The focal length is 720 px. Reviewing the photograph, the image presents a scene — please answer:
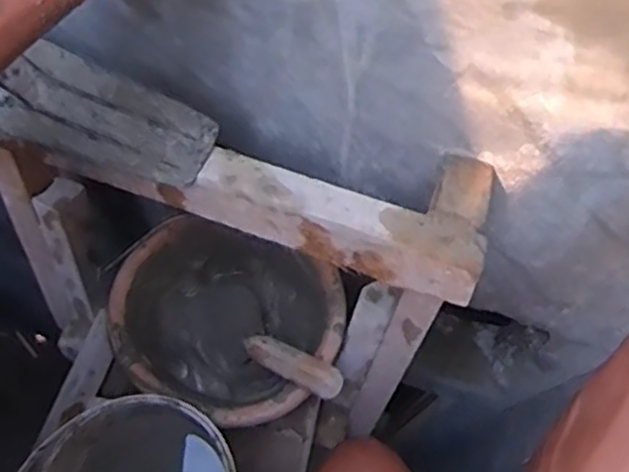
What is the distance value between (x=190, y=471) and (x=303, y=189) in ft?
2.823

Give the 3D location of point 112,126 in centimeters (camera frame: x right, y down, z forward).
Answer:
(-16.5, -9.0, 58.9)

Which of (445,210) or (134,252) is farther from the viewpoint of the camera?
(134,252)

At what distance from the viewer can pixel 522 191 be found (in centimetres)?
61.3

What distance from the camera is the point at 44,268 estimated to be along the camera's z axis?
91.9 centimetres

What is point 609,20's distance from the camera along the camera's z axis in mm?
405

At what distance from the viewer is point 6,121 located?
0.598m

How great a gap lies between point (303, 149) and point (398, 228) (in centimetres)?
15.9

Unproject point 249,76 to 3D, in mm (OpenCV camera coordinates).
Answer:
(-54, -130, 589)

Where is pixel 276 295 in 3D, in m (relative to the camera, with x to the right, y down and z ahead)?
(-0.048, 0.076, 0.915)

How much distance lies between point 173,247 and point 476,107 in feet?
1.464

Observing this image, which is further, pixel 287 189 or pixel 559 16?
pixel 287 189

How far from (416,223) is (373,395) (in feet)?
1.318

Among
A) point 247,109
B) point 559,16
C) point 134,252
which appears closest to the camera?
point 559,16

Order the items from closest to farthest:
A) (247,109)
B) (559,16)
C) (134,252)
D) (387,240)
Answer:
(559,16)
(387,240)
(247,109)
(134,252)

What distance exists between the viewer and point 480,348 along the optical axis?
132.6cm

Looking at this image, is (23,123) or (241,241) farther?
(241,241)

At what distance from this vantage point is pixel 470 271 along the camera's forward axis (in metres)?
0.559

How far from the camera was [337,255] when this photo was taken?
1.967 ft

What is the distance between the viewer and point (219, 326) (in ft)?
2.957

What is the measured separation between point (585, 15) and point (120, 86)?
366 millimetres

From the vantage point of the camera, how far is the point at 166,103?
59.5 centimetres

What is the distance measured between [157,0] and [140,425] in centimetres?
95.9
